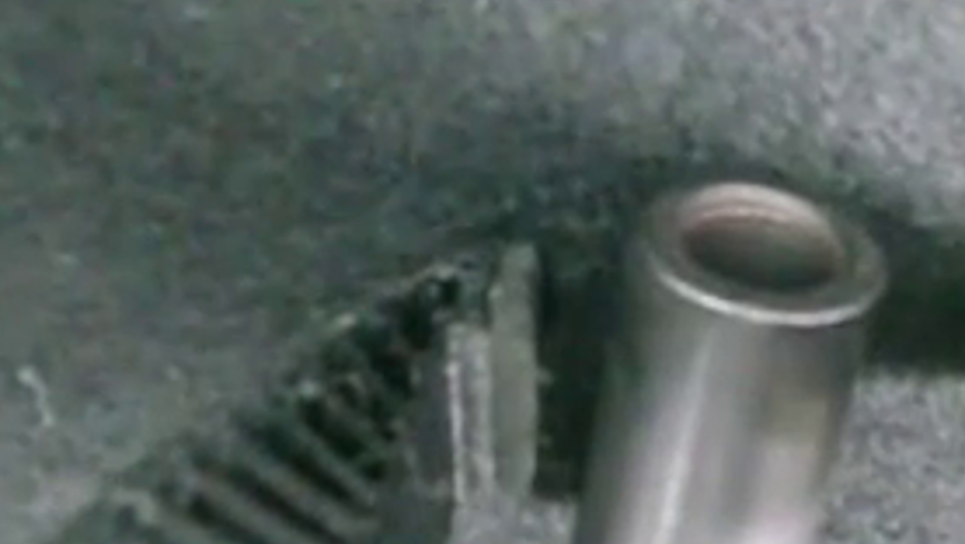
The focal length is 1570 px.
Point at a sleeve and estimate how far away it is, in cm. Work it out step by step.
Position in the image: (722, 444)
Endpoints: (601, 403), (829, 465)
Apparent size = sqrt((829 - 601)^2 + (465 - 403)^2) = 236 px
Physical size ≈ 1.9 cm
Depth = focal length * physical size / apparent size = 1570 * 1.9 / 236 = 12.6 cm
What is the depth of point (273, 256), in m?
0.14
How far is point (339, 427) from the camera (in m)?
0.11
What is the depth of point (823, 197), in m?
0.14
